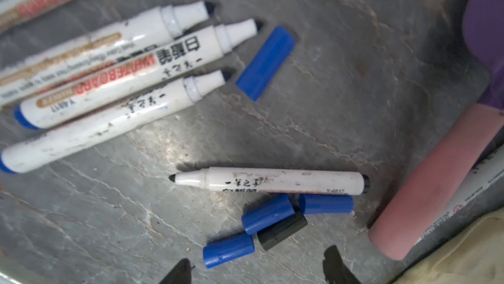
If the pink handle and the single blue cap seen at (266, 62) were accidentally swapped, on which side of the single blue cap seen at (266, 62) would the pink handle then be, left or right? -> Left
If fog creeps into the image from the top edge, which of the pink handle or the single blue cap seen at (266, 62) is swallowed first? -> The single blue cap
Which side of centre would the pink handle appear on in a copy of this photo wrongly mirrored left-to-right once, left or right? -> Left
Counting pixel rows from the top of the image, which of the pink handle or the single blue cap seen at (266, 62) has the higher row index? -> The pink handle
